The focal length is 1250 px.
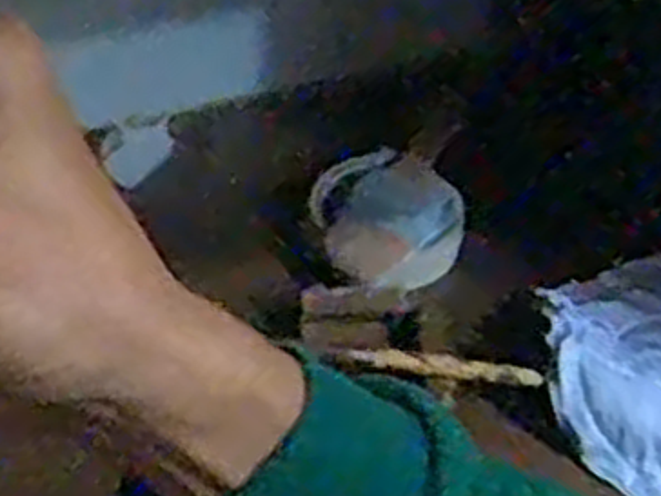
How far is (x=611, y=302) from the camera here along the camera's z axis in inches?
25.99

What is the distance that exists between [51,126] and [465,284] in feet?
1.362

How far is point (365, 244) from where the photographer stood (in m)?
0.687

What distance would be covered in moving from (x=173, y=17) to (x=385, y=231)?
7.35 inches

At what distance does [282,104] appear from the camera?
76.7 cm

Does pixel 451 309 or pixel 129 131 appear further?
pixel 129 131

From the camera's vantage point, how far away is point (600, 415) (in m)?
0.631

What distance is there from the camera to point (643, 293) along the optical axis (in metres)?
0.657

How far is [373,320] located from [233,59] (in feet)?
0.652

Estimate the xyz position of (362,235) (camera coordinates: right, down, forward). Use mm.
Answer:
(17, -7, 690)

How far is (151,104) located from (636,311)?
0.320 metres

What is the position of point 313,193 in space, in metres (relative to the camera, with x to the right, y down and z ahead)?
(-0.010, -0.031, 0.704)

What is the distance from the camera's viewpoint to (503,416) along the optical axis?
63.8cm

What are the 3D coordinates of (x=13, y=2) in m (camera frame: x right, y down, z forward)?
(-0.198, -0.154, 0.758)

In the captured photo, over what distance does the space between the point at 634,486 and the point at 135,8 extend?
1.264ft

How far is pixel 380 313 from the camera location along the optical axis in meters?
0.657

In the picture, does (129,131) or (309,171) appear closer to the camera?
(309,171)

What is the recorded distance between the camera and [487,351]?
64.2 cm

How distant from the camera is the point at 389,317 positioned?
0.652 meters

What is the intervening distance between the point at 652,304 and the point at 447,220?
4.47 inches
